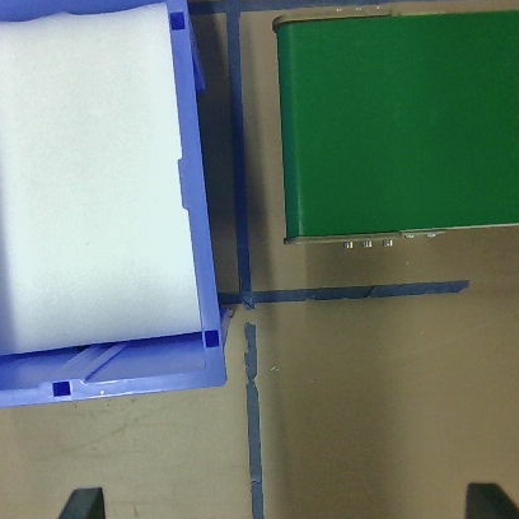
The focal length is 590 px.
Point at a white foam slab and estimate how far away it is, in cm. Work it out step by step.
Position in the image: (71, 103)
Opposite edges: (61, 14), (99, 341)
Size in the image = sqrt((99 - 61)^2 + (341 - 14)^2) = 329 px
Actual size: about 25.1 cm
Depth = focal length * actual size / size in the image = 590 * 25.1 / 329 = 45.0 cm
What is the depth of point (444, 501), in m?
0.50
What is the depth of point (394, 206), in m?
0.41
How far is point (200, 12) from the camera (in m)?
0.48
